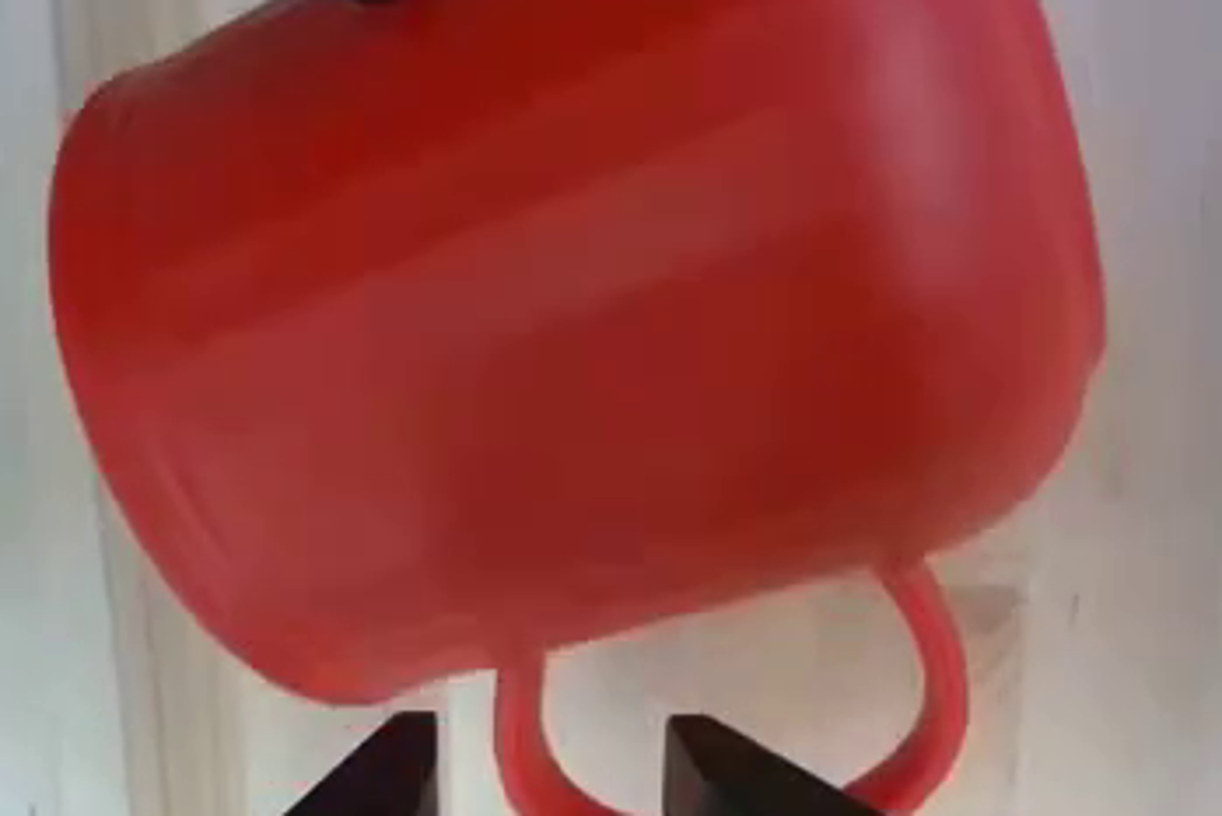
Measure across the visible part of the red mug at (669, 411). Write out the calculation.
Real size ~ 9.1 cm
Endpoints: (82, 411), (1076, 411)
Apparent size = 1076 - 82 = 994 px
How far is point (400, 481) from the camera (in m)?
0.107
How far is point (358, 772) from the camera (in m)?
0.090
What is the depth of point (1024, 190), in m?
0.088
